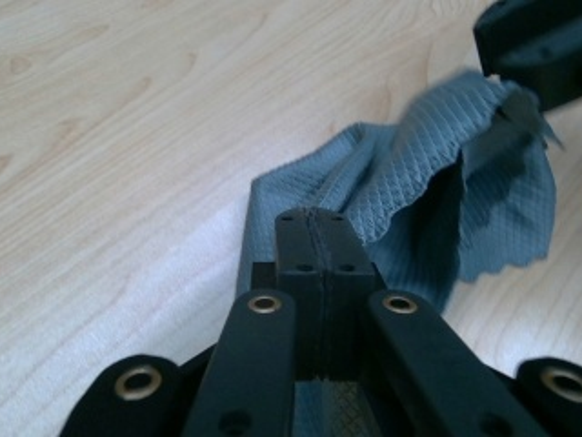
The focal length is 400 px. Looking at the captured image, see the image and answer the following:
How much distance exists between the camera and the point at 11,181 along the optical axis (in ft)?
0.58

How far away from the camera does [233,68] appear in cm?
23.5

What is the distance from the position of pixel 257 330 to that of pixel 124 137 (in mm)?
166

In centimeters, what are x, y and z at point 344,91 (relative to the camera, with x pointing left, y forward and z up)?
(-3.1, 23.3, 7.4)

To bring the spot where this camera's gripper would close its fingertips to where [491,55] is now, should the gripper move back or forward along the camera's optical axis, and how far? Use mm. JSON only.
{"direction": "forward", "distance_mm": 23}

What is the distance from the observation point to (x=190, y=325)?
15.2cm

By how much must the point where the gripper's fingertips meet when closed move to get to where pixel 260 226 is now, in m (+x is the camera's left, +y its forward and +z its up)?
(0.016, 0.052, 0.004)

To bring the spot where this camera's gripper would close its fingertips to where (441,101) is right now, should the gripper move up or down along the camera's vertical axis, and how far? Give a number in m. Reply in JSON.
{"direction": "up", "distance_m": 0.038}

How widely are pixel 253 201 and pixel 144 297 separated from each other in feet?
0.20

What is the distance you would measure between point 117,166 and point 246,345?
0.505ft

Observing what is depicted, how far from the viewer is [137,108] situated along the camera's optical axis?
20.9 cm

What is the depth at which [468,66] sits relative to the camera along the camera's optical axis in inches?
10.21

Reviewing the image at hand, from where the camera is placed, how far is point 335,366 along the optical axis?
0.268 ft

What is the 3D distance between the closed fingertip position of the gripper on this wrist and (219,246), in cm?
6.7

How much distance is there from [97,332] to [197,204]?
6.8 centimetres

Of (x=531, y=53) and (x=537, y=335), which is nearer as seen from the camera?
(x=531, y=53)

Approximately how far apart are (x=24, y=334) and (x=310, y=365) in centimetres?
12.1

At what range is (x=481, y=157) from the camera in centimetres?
10.4

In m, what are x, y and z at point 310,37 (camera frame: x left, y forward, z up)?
(-0.012, 0.259, 0.118)

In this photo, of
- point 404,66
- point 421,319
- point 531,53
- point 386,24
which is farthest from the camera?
point 386,24

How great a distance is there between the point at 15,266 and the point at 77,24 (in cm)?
16.8

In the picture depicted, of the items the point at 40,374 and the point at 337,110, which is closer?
the point at 40,374

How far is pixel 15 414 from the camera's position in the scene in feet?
0.42

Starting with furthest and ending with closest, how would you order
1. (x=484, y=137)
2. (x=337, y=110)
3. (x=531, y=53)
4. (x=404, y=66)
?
(x=404, y=66)
(x=337, y=110)
(x=531, y=53)
(x=484, y=137)

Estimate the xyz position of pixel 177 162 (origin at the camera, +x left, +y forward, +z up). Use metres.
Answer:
(0.056, 0.192, 0.027)

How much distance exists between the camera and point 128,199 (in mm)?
178

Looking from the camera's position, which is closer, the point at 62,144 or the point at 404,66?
the point at 62,144
